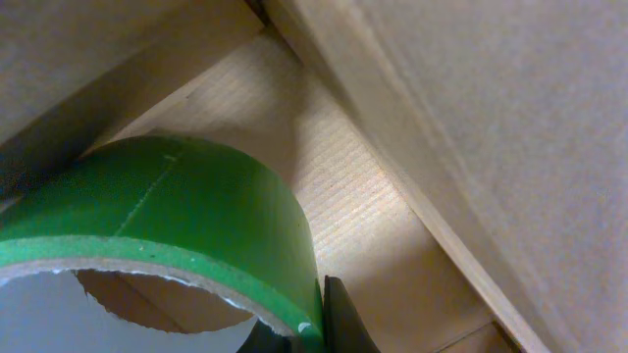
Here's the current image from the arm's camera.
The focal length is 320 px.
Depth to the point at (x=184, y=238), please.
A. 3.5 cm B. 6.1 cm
B.
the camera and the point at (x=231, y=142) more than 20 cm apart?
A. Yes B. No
B.
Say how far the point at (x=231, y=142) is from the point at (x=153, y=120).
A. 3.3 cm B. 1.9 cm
A.
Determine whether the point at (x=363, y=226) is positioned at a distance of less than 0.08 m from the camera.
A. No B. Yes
A.
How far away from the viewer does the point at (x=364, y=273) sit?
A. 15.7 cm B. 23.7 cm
A.
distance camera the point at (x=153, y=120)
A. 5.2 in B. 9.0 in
A.
